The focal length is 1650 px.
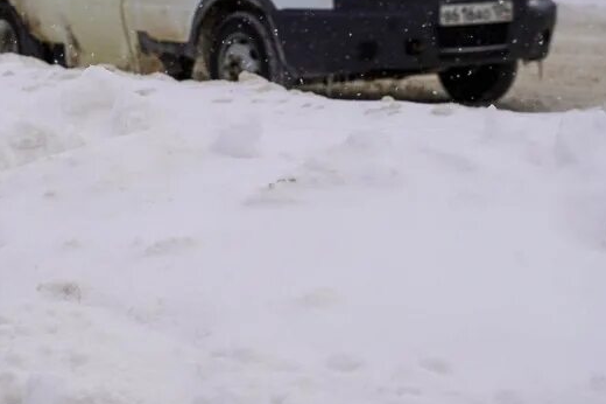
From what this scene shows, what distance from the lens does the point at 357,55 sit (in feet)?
31.5

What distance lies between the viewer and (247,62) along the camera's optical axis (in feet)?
33.1

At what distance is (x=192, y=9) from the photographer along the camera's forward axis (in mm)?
10324

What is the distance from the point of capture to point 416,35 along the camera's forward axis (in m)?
9.59

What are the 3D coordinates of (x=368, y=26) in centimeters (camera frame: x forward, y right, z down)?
(952, 38, -101)

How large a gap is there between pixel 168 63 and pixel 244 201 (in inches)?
215

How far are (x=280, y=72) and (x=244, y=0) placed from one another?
0.55 meters

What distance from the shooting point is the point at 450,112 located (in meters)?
6.51

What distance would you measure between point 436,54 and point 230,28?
53.9 inches

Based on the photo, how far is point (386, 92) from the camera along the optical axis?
461 inches

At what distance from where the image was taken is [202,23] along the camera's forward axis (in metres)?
10.4

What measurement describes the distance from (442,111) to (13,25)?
6371 millimetres

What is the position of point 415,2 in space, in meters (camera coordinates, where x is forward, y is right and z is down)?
(9.56, 0.65, -1.14)

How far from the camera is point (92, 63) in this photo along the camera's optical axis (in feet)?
37.6

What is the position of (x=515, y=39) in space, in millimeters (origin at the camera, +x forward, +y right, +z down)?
(10080, 1280, -983)

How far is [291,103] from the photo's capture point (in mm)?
7031
